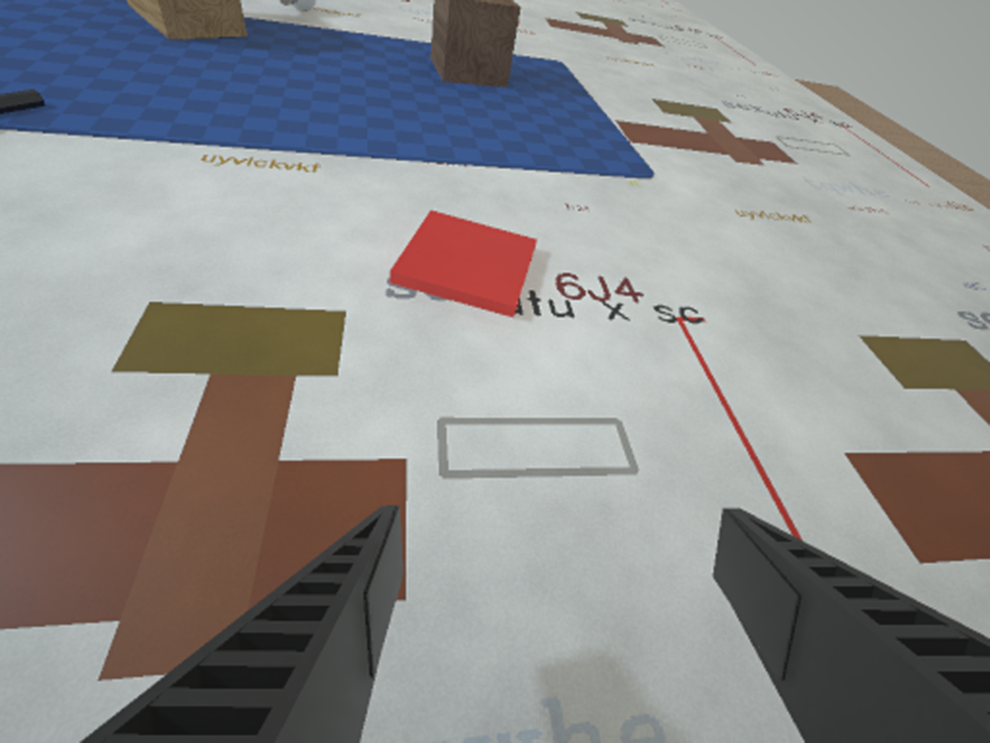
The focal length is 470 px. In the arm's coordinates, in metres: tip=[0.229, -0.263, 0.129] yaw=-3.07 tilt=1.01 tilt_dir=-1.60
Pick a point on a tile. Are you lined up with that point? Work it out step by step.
Tile: pixel (465, 264)
Spot straight below the gripper: (518, 603)
Offset right in the image ~ -0.021 m
Offset up in the image ~ 0.132 m
Image right, in the arm's axes = (cos(yaw), sin(yaw)) = (cos(-3.07), sin(-3.07)) = (-0.997, -0.072)
Image up, in the arm's axes = (-sin(yaw), cos(yaw)) = (0.072, -0.997)
Move = offset right * image right + offset up * image up = -0.021 * (-0.997, -0.072) + 0.132 * (0.072, -0.997) = (0.030, -0.130) m
New position = tip + move = (0.229, -0.263) + (0.030, -0.130) = (0.259, -0.393) m
Distance to move = sqrt(0.030**2 + (-0.130)**2) = 0.133 m
Lined up (within 0.02 m)? 0.133 >= 0.02, so no
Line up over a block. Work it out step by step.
Block: pixel (474, 41)
Spot straight below the gripper: (518, 603)
Offset right in the image ~ -0.029 m
Offset up in the image ~ 0.369 m
Image right, in the arm's axes = (cos(yaw), sin(yaw)) = (cos(-3.07), sin(-3.07)) = (-0.997, -0.072)
Image up, in the arm's axes = (-sin(yaw), cos(yaw)) = (0.072, -0.997)
Move = offset right * image right + offset up * image up = -0.029 * (-0.997, -0.072) + 0.369 * (0.072, -0.997) = (0.055, -0.366) m
New position = tip + move = (0.229, -0.263) + (0.055, -0.366) = (0.284, -0.629) m
Distance to move = sqrt(0.055**2 + (-0.366)**2) = 0.370 m
Lined up to begin with (within 0.02 m)? 0.370 >= 0.02, so no
